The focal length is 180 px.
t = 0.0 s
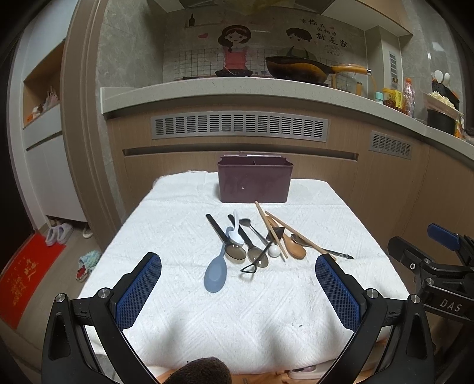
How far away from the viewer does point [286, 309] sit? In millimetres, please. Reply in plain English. 217 mm.
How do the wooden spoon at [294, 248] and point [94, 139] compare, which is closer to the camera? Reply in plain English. The wooden spoon at [294, 248] is closer to the camera.
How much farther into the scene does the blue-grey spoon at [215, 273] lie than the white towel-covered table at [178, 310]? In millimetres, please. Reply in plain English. I'd say 51 mm.
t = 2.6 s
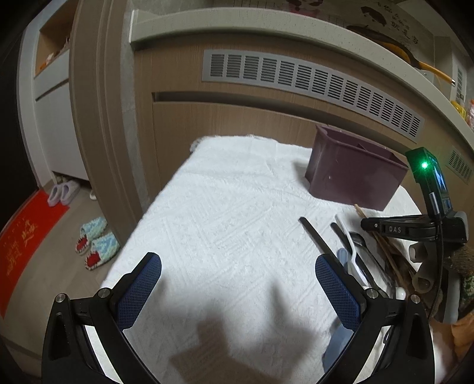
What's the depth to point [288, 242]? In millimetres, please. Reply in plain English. Around 211 mm.
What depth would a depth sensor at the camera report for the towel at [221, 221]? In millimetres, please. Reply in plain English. Close to 225 mm.
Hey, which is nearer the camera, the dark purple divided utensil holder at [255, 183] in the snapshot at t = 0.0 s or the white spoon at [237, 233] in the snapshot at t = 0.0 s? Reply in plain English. The white spoon is nearer the lens.
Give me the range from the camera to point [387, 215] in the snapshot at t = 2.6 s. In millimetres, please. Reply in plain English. I'd say 271 mm.
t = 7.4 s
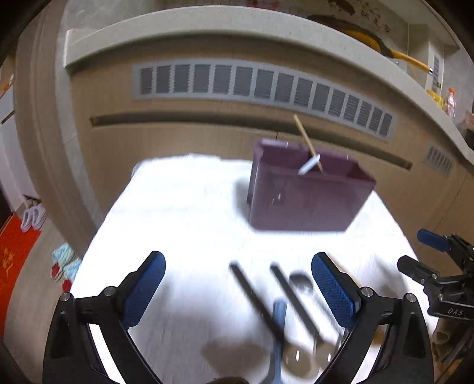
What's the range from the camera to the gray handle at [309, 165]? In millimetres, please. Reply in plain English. Somewhere near 253 mm.
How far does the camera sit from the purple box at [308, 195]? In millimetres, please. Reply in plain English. About 217 mm from the camera.
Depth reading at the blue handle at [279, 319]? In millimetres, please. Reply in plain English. 159 mm or so.
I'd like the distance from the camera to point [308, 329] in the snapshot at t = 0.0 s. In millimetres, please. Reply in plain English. About 184 mm from the camera.
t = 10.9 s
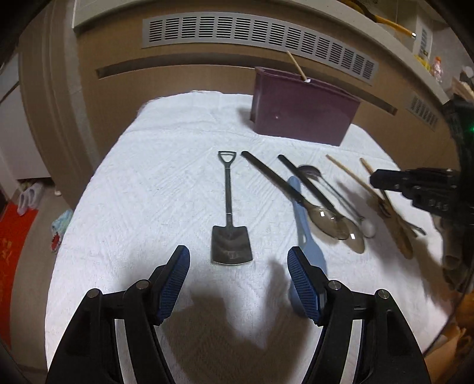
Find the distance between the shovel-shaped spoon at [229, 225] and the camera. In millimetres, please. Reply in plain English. 163 mm from the camera.
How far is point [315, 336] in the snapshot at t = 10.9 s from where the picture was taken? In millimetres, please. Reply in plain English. 100 mm or so.
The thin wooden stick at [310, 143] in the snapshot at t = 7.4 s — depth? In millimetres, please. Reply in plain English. Roughly 251 mm from the viewpoint.
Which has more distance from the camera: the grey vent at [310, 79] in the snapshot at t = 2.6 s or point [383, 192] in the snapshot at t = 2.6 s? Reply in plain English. I'd go with the grey vent at [310, 79] in the snapshot at t = 2.6 s.
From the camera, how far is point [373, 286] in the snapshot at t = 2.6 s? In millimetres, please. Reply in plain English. Estimated at 158 mm.
